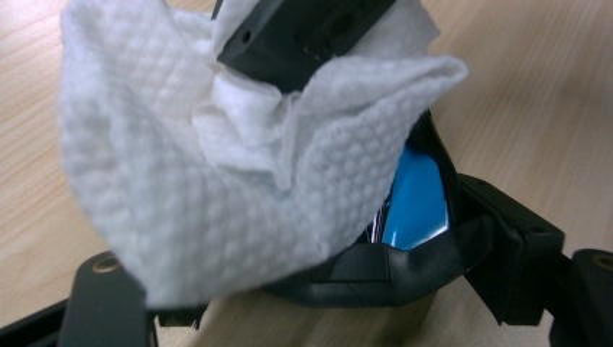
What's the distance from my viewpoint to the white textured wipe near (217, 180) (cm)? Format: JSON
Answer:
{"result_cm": 6.0}
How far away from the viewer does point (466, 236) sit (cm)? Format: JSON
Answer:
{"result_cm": 6.8}
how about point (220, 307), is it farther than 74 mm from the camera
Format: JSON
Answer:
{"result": true}
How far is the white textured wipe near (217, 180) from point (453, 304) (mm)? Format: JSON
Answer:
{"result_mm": 81}
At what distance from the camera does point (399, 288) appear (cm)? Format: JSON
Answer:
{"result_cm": 6.7}
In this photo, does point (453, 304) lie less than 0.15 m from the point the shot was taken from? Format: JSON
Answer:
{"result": true}
